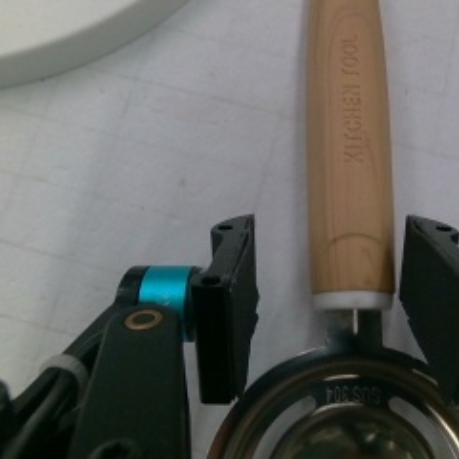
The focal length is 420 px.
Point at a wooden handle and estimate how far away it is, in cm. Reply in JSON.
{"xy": [349, 98], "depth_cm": 10.9}
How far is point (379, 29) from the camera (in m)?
0.120
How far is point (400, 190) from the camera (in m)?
0.124
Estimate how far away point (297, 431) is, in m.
0.081
